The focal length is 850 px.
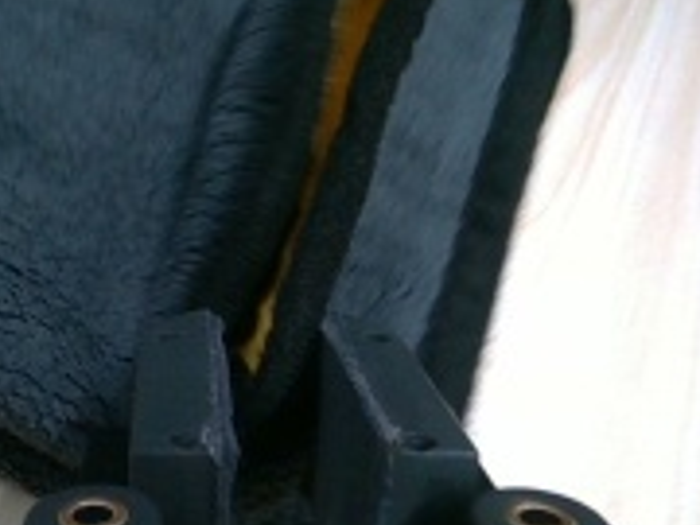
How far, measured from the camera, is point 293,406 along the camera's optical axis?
11.0 cm

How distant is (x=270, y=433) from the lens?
0.109 metres

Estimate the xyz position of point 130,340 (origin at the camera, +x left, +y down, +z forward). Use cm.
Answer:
(3.3, 1.2, 12.4)

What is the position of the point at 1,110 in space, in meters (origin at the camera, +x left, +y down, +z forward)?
(0.065, -0.029, 0.153)

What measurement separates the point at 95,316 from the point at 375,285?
2.19 inches

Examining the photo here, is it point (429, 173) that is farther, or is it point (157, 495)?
point (429, 173)

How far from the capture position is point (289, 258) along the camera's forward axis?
13.1cm

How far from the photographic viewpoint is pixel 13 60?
16.0 centimetres

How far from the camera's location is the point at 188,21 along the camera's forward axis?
0.185 m

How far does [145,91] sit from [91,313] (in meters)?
0.061

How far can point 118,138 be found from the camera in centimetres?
15.9

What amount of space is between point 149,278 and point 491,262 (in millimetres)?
73

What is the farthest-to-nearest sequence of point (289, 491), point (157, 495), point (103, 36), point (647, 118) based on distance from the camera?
1. point (647, 118)
2. point (103, 36)
3. point (289, 491)
4. point (157, 495)

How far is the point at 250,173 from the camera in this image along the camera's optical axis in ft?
0.500

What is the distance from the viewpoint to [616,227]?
0.648 feet

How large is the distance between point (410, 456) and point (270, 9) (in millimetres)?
130

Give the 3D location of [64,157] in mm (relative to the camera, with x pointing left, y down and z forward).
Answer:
(52, -20, 151)

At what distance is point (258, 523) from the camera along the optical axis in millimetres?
107

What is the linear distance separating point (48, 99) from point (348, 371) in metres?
0.097

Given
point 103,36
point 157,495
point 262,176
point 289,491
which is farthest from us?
point 103,36

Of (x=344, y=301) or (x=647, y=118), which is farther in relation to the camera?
(x=647, y=118)

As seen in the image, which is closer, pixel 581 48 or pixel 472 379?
pixel 472 379

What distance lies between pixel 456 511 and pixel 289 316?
0.046 meters
